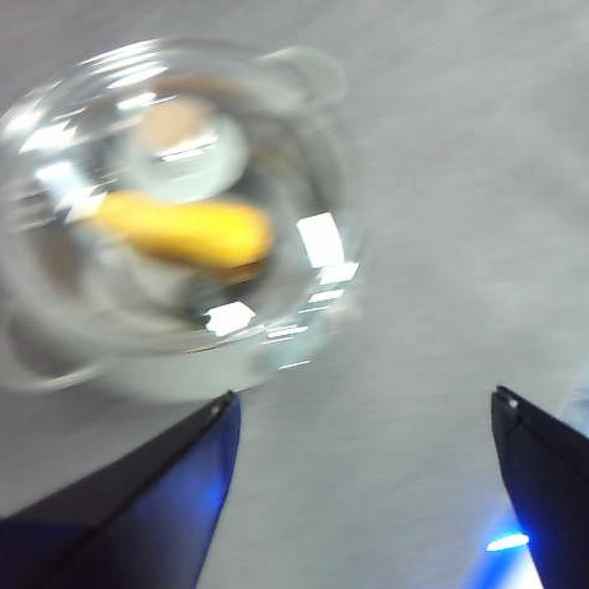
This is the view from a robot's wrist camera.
Q1. From the gripper's perspective, how far above or below its aim is the lid at (179,147)? Measure in meters.
A1. up by 0.038 meters

Q2. How far to go forward till I'm level with the lid at (179,147)? Measure in meters.
A2. approx. 0.227 meters

Q3. Where does the lid at (179,147) sit laterally compared with the fingertips? Measure in meters.
A3. left by 0.110 meters

Q4. How far in front of the tool tip does the yellow corn at (185,231) sit along the approach axis, ignoring sideways offset? Measure in meters.
A4. approx. 0.229 meters

Q5. how far left-right is the pot at (161,356) relative to the hand
Measure in meters.
A5. left by 0.124 meters

